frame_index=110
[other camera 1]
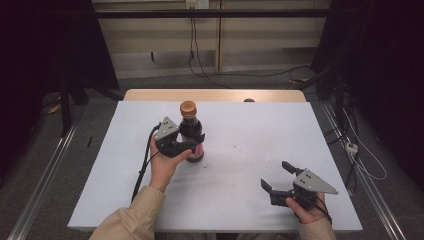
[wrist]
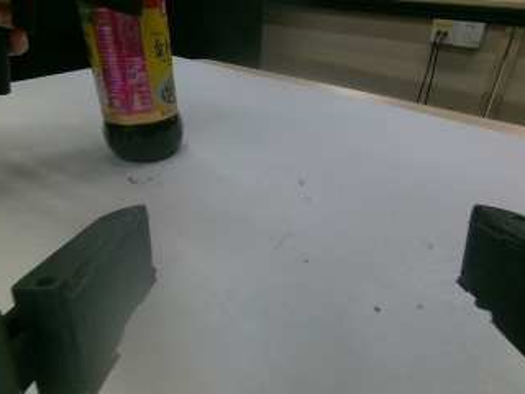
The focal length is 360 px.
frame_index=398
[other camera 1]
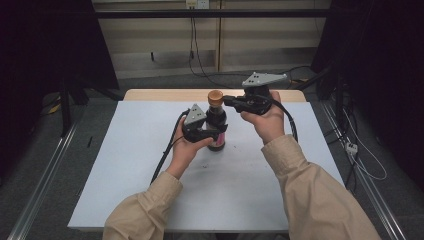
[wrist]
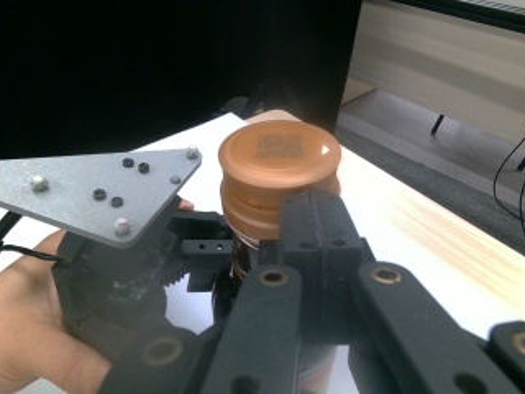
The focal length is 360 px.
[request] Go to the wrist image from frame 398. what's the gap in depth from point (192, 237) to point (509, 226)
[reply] 114.2 cm
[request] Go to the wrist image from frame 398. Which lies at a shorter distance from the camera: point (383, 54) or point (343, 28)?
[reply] Point (343, 28)
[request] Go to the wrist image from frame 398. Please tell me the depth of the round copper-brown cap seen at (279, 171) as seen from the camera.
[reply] 11.4 cm
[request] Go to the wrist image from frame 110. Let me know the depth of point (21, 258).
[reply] 20.3 cm
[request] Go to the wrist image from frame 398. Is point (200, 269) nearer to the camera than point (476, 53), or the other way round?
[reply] Point (200, 269)
